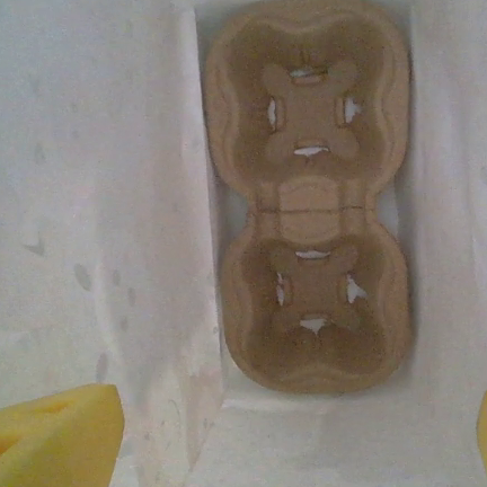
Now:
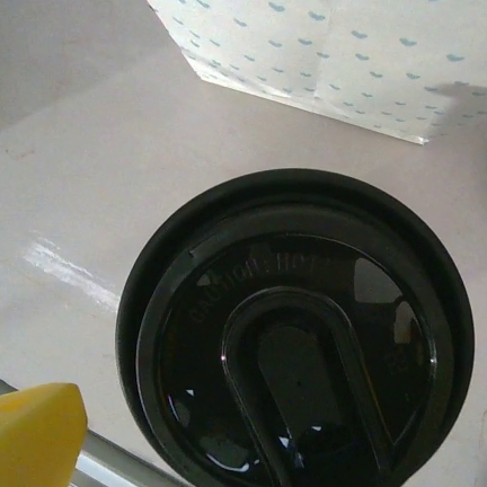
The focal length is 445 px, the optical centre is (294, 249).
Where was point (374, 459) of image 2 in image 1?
out of view
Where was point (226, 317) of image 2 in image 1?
out of view
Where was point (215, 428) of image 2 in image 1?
out of view
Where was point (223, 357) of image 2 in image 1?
out of view
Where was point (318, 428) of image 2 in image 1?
out of view
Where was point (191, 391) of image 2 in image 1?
out of view
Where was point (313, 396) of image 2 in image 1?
out of view
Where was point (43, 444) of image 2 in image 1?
on the gripper
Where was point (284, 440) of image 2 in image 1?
out of view
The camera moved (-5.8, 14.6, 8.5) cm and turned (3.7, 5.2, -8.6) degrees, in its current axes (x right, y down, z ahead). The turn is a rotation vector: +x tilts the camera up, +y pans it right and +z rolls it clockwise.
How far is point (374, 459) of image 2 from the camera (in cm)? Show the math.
Same point in image 1: out of view, so can't triangulate
Estimated depth ≈ 9.6 cm
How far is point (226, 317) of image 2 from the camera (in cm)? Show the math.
Same point in image 1: out of view, so can't triangulate
Estimated depth ≈ 9.5 cm
